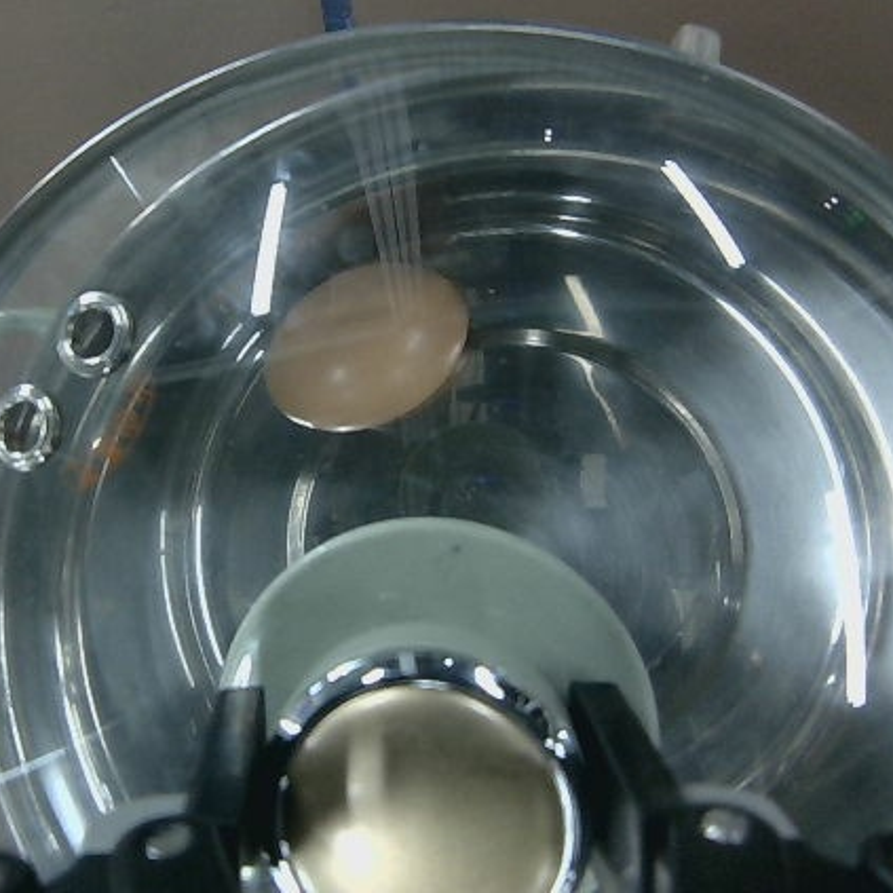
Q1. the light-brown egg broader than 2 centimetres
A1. Yes

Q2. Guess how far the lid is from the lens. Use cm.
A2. 25.9 centimetres

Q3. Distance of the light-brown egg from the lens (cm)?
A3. 27.1 centimetres

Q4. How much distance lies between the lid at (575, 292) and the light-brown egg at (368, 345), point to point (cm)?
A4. 5.7 centimetres

